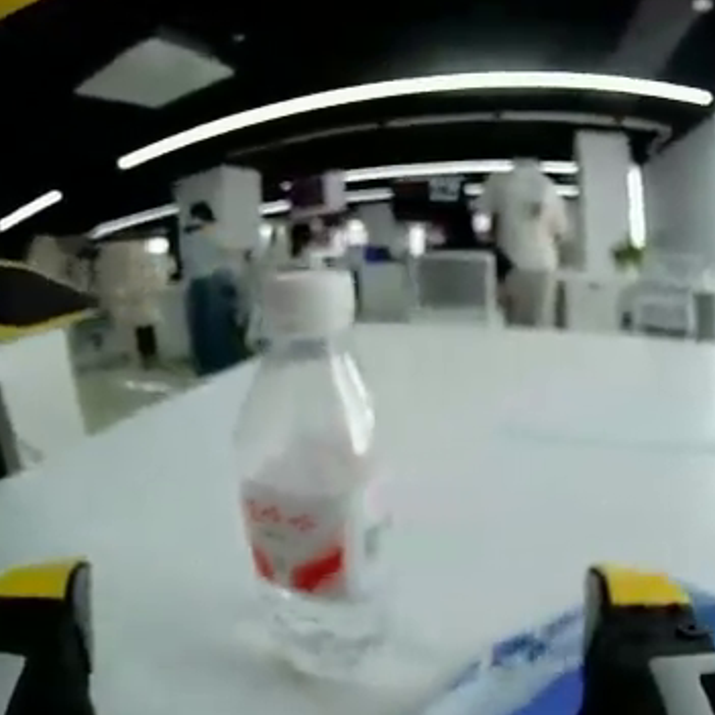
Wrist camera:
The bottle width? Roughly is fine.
That'd be about 5 cm.
